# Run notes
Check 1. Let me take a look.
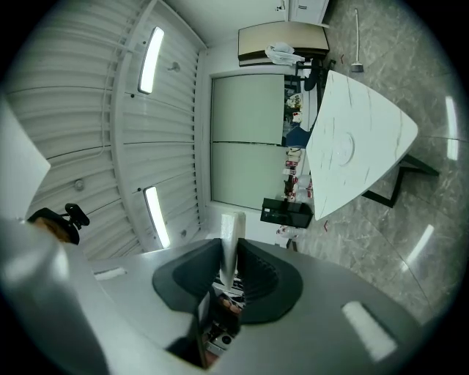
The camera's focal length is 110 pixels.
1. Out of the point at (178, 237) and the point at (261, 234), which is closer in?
the point at (178, 237)
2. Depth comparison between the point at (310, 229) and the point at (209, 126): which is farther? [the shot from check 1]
the point at (209, 126)
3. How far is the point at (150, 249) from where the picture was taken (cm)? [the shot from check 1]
172 centimeters
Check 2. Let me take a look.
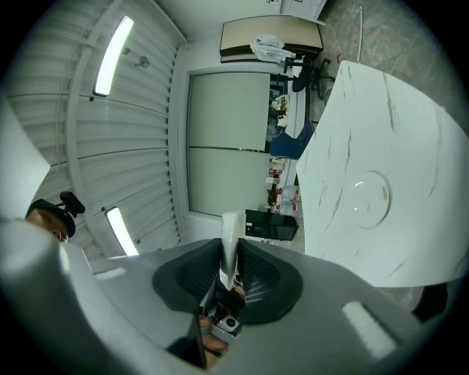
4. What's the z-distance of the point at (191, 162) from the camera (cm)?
286 centimeters
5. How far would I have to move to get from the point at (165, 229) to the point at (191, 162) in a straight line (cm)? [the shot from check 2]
203 centimeters
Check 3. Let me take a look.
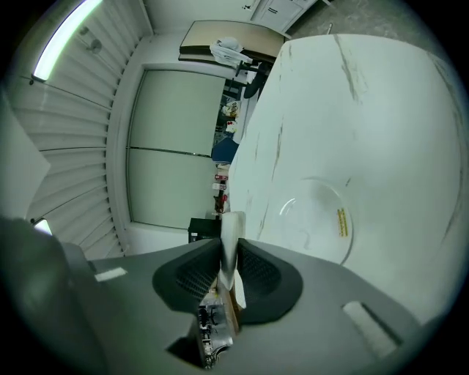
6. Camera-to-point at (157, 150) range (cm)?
210 centimeters
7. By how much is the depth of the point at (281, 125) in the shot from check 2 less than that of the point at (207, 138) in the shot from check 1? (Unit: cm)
82 centimeters
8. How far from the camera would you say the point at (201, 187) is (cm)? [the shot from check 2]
304 centimeters
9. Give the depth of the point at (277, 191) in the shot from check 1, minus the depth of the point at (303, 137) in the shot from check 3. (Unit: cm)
279 centimeters
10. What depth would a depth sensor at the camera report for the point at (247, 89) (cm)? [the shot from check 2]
205 centimeters
